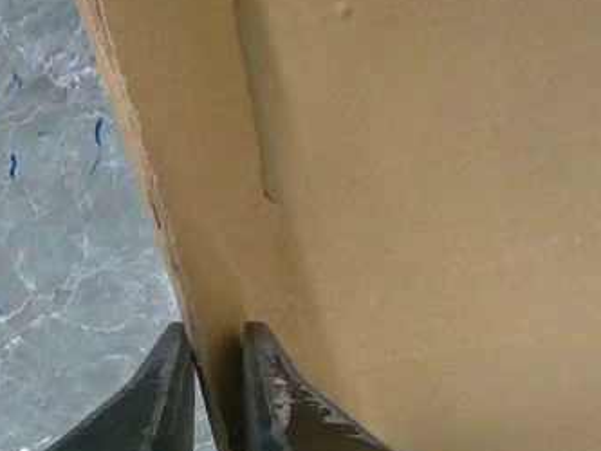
required lateral move for the cardboard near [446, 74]:
right
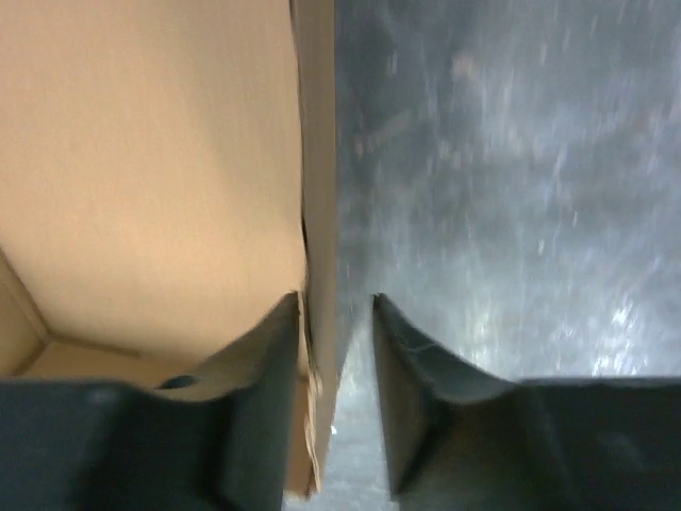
required lateral move for the cardboard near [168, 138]:
left
